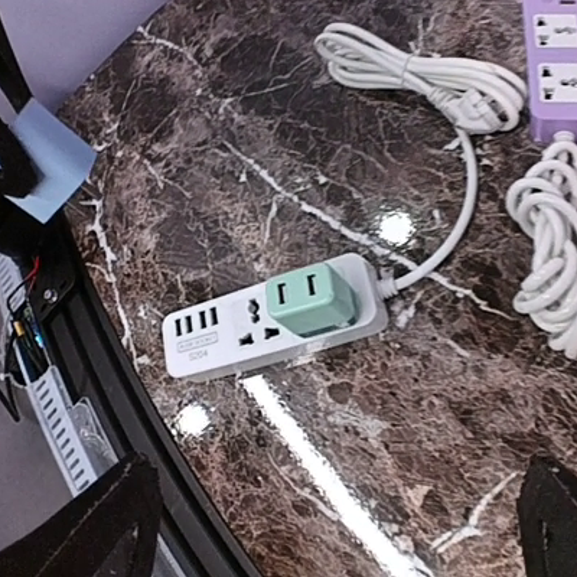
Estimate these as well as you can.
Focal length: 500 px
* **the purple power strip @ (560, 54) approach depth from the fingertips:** 279 millimeters
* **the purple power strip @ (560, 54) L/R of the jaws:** right
